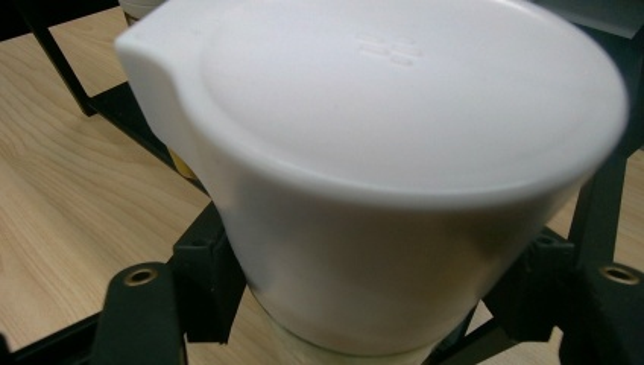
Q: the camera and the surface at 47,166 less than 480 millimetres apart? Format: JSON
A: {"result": true}
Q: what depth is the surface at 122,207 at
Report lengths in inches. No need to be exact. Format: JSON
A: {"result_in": 11}
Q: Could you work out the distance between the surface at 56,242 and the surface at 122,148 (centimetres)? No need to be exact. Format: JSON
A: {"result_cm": 10}
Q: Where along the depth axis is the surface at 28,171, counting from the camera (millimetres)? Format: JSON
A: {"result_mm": 284}
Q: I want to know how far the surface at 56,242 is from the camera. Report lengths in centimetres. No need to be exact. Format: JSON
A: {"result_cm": 24}
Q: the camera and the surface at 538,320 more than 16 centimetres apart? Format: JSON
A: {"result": false}
